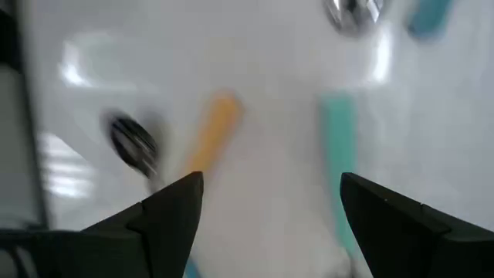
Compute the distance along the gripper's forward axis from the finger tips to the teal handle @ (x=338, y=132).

7.2 centimetres ahead.

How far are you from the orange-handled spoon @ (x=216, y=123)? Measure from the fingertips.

Distance is 9.5 centimetres.

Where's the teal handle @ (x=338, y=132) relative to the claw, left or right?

It's right for the teal handle @ (x=338, y=132).

